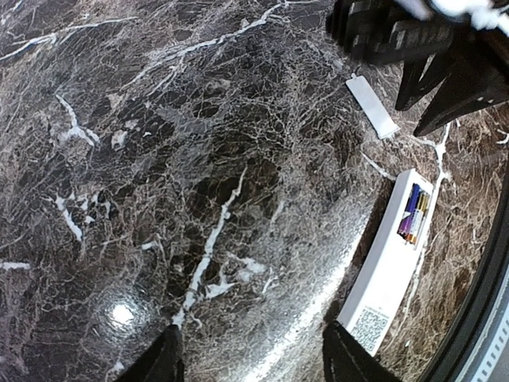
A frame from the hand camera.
Quick sanity check: is the QR code located at column 371, row 322 closer than 8 inches to the end effector tips? Write 1 for yes and 0 for no. -> 1
